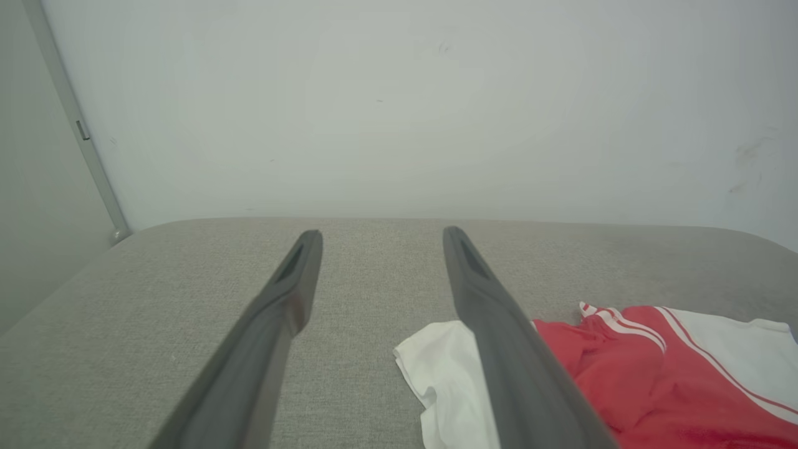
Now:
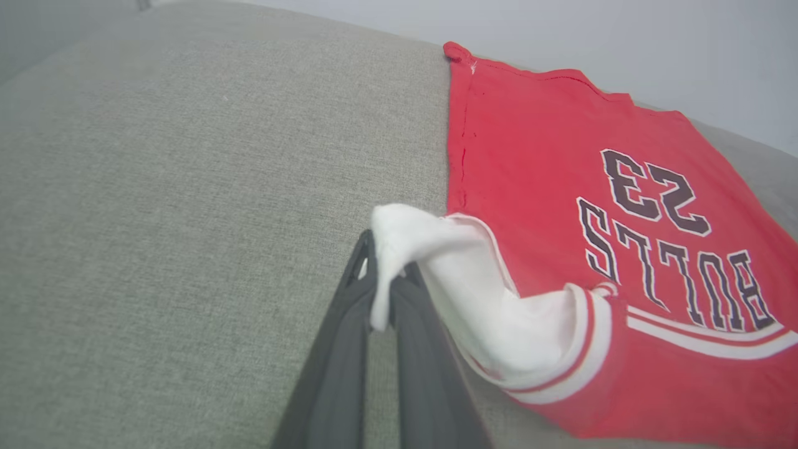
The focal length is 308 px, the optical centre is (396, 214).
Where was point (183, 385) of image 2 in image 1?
out of view
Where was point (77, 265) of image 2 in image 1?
out of view
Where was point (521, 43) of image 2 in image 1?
[457, 194]
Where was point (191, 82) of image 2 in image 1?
[143, 341]
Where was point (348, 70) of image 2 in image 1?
hidden
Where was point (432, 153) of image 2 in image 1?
[373, 373]
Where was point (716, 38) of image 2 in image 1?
[619, 152]
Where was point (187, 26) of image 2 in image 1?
[147, 268]
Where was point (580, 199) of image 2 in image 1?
hidden
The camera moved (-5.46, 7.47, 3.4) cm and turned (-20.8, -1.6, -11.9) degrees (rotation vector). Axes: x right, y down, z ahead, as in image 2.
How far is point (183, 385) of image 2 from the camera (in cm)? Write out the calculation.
Same point in image 1: out of view, so can't triangulate
Estimated depth ≈ 13.3 cm
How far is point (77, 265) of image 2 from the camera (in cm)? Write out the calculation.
Same point in image 1: out of view, so can't triangulate
Estimated depth ≈ 14.9 cm
